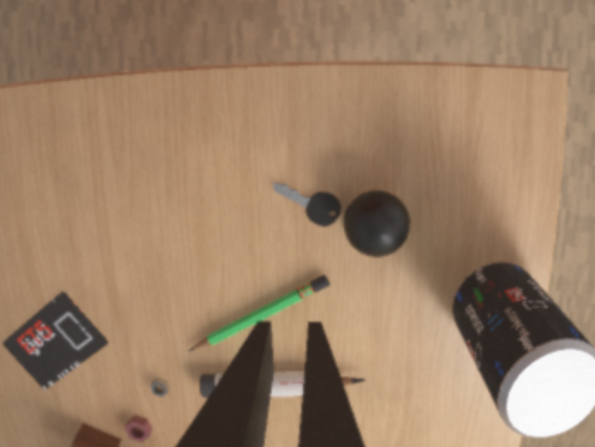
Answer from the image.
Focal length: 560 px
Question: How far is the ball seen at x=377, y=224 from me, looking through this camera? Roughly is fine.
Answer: 33 cm

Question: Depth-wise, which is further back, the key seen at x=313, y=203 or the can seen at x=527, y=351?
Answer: the key

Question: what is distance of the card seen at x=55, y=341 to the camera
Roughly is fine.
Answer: 41 cm

